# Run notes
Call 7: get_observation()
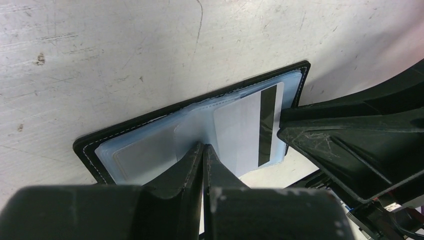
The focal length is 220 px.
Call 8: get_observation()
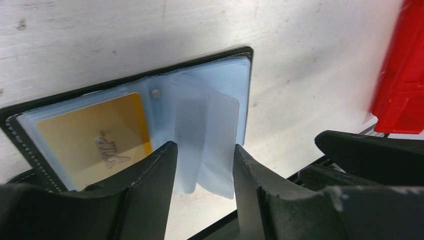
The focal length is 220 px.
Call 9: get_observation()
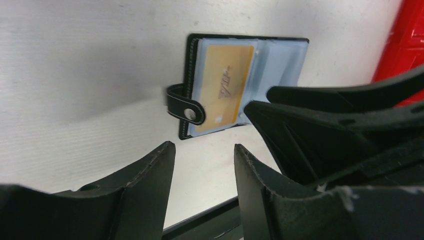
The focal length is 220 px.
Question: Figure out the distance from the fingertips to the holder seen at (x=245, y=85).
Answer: 102 mm

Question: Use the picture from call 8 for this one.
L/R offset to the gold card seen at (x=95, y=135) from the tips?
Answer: left 64 mm

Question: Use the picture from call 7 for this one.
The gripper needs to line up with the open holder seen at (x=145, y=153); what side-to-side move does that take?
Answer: left 33 mm

